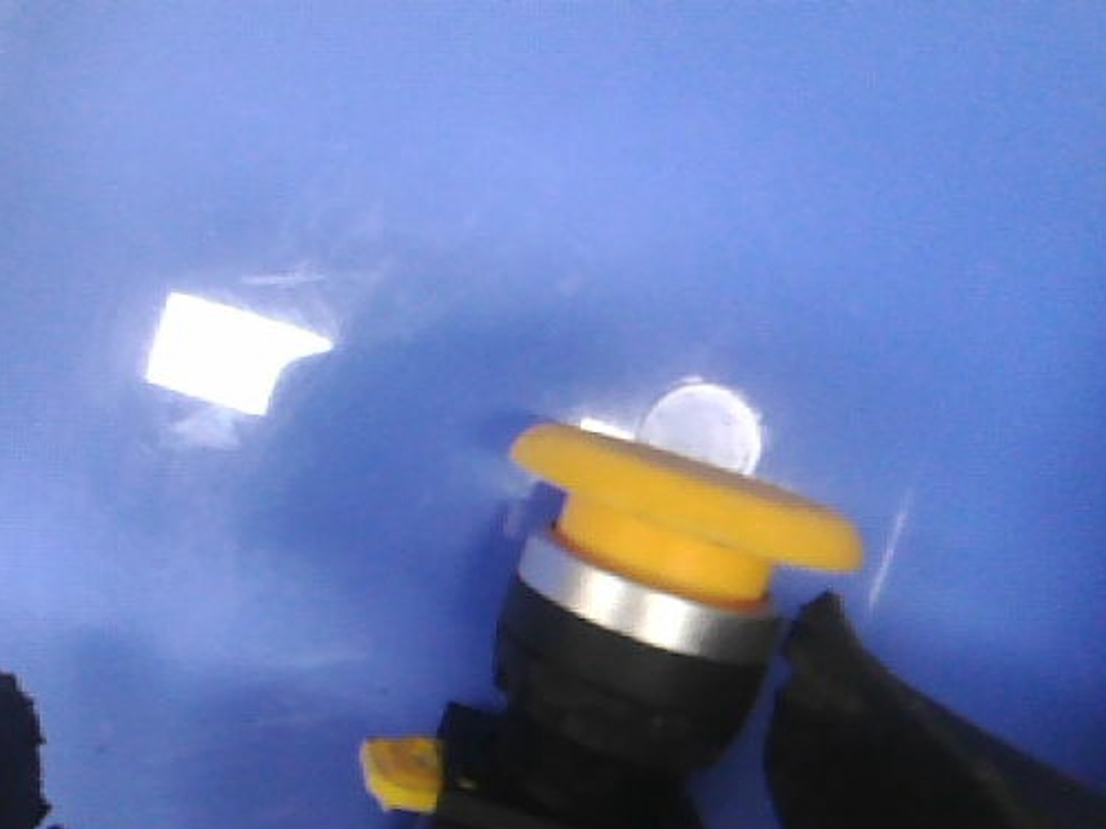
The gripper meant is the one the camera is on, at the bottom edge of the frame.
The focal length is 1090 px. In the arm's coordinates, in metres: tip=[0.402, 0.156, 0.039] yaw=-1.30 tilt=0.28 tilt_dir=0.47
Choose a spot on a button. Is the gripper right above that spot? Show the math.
Button: pixel (623, 668)
Spot straight below the gripper: (401, 774)
Gap right in the picture ≈ 0.024 m
Gap up in the picture ≈ 0.014 m
Picture right, in the arm's axes = (cos(yaw), sin(yaw)) = (cos(-1.30), sin(-1.30)) = (0.267, -0.964)
Picture up, in the arm's axes = (-sin(yaw), cos(yaw)) = (0.964, 0.267)
Move = gap right × picture right + gap up × picture up = 0.024 × (0.267, -0.964) + 0.014 × (0.964, 0.267) = (0.020, -0.019) m
Goal = tip + move = (0.402, 0.156) + (0.020, -0.019) = (0.422, 0.137) m
Length of the move = √(0.020² + (-0.019)²) = 0.028 m
Lined up (within 0.02 m)? 0.028 ≥ 0.02, so no
